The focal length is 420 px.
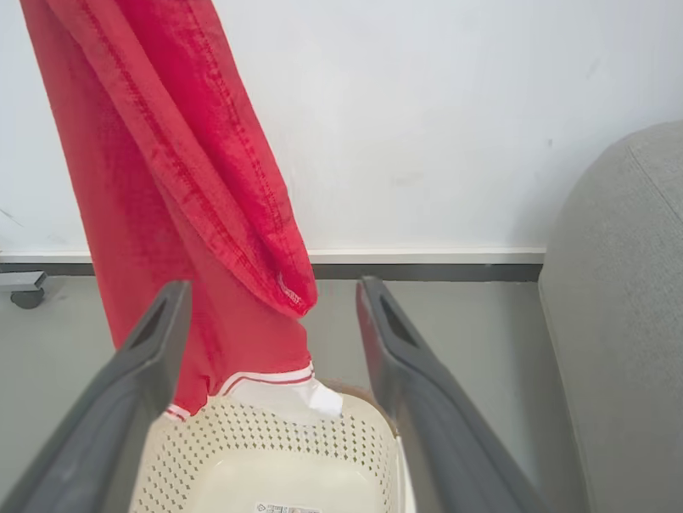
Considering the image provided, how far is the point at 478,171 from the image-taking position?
0.603 meters

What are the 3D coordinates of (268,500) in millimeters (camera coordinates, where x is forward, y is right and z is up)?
(491, -87, -291)

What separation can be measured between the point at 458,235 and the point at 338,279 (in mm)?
219

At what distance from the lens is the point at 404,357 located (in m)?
0.085

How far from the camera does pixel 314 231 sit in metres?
0.705

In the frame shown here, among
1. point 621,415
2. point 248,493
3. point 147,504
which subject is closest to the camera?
point 621,415

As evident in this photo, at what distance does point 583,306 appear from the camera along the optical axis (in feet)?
1.397

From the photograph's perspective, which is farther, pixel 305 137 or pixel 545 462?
pixel 305 137

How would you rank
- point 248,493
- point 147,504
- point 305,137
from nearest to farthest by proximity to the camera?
point 147,504 → point 248,493 → point 305,137

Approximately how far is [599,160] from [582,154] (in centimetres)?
12.4

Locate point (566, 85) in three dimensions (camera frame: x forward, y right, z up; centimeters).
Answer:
(52.0, 26.5, 20.3)

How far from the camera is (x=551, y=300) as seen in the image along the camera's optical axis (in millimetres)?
518

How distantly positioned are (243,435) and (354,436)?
0.467 ft

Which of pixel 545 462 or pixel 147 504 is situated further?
pixel 545 462

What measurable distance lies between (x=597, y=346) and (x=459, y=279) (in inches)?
13.51

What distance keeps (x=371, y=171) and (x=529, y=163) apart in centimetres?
20.9

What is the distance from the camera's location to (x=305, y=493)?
493 mm

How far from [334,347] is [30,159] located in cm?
63.3

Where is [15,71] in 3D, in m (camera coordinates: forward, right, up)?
(0.573, -0.505, 0.288)

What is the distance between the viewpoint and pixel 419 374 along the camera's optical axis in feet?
0.265

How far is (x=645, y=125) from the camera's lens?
1.774ft

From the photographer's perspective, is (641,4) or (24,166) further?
(24,166)

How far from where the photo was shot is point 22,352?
27.88 inches
